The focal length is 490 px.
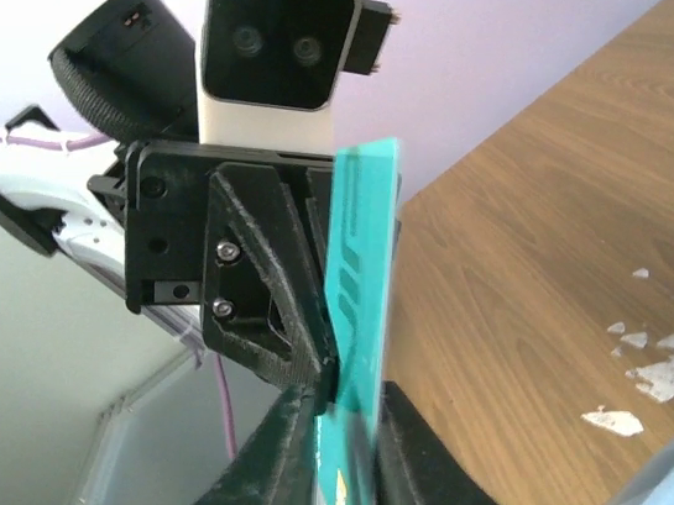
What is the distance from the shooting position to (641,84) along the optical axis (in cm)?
52.7

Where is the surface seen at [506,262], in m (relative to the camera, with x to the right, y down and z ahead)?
(0.169, 0.010, 0.482)

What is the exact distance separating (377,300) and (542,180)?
1.667ft

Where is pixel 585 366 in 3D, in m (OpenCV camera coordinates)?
(0.182, 0.083, 0.353)

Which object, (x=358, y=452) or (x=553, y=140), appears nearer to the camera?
(x=358, y=452)

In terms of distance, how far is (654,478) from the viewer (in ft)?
0.893

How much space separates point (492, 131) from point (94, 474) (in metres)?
0.821

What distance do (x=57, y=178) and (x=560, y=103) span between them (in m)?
0.572

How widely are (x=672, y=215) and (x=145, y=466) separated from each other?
704 mm

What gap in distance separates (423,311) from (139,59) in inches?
15.22

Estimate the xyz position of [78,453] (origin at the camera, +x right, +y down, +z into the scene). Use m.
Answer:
(-0.485, 0.378, 0.910)

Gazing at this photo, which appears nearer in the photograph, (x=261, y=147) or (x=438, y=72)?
(x=261, y=147)

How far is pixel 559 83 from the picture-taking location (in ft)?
2.117

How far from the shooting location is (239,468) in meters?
0.063

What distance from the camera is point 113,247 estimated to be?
425mm

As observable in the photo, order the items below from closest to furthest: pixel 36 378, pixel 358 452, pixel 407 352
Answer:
1. pixel 358 452
2. pixel 407 352
3. pixel 36 378

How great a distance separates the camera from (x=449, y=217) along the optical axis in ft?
1.980

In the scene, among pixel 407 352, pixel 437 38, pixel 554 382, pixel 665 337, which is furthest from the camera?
pixel 437 38

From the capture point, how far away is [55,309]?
785 mm

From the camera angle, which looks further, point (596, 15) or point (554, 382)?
point (596, 15)

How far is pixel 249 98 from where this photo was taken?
0.164 metres

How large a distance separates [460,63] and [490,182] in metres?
0.191

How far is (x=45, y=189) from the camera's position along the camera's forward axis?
380 mm
